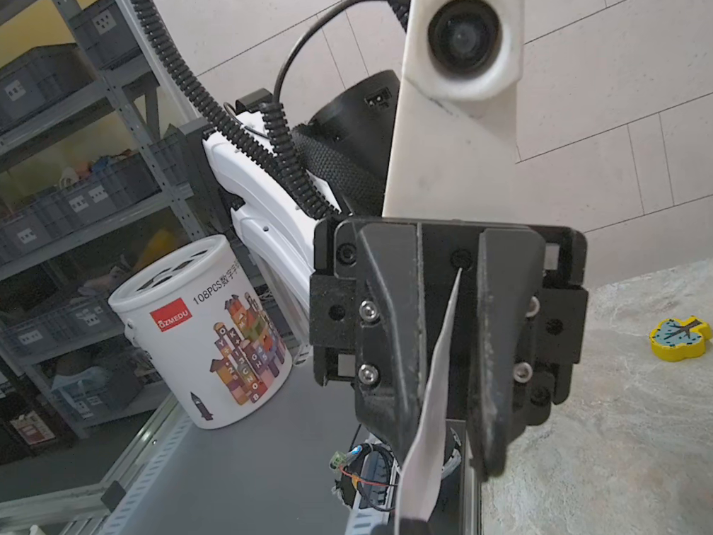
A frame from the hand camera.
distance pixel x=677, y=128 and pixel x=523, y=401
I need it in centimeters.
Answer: 57.6 cm.
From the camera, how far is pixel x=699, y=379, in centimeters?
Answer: 42.8 cm.
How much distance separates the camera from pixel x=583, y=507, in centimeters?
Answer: 38.1 cm.
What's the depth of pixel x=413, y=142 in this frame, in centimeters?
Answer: 16.2 cm.
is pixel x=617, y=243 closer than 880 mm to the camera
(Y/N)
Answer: Y.
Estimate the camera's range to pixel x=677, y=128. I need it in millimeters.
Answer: 574 mm.
